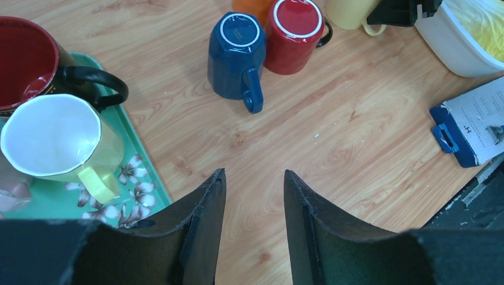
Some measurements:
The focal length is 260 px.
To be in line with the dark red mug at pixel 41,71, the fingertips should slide 11.1 inches to the left.
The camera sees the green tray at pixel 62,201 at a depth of 12.9 inches.
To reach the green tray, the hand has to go left.
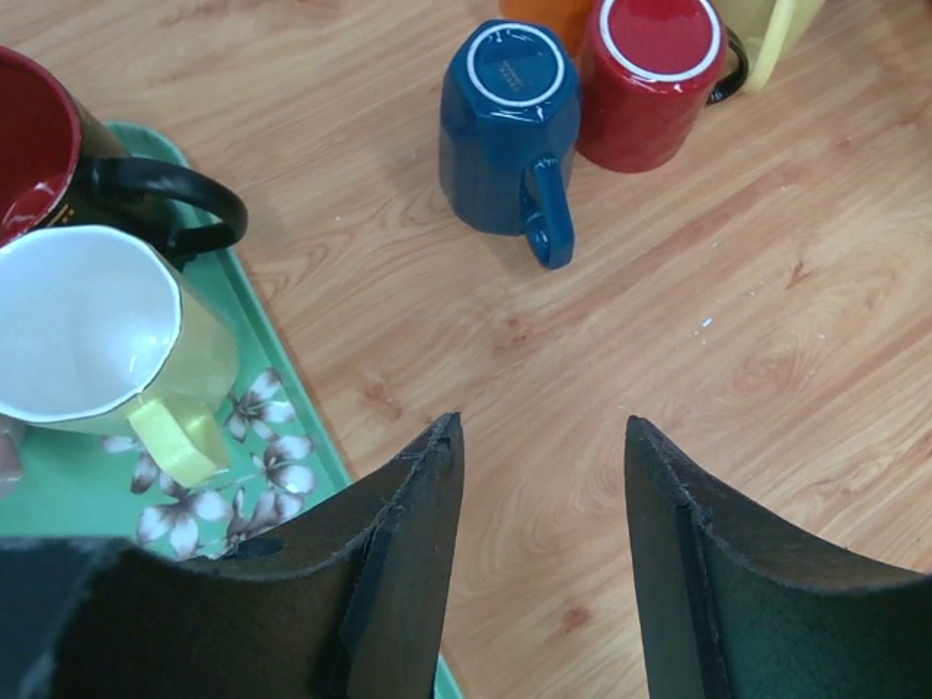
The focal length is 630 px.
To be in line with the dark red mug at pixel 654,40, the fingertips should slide 2.3 inches to the right.
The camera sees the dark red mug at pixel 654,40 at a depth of 13.8 inches.
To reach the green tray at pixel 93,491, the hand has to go left.
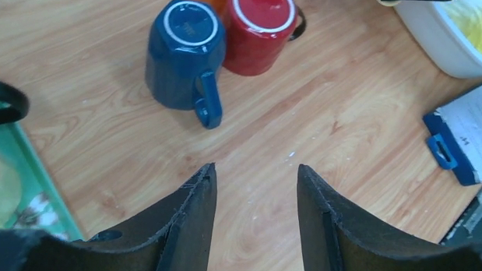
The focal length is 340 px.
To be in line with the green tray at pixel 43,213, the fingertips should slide 8.0 inches to the left.
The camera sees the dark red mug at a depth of 14.3 inches.
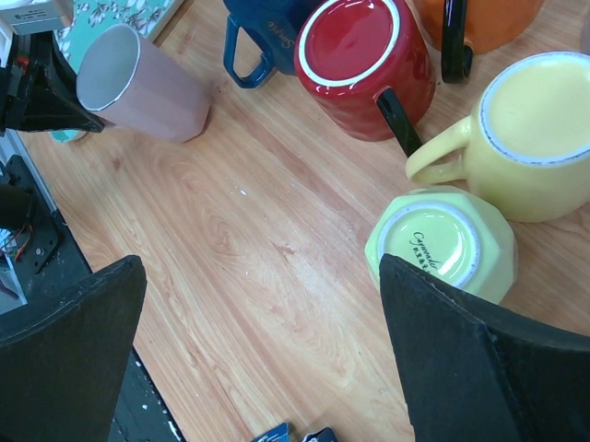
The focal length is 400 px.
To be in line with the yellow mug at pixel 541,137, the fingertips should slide 5.4 inches to the right.
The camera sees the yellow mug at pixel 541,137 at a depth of 7.2 inches.
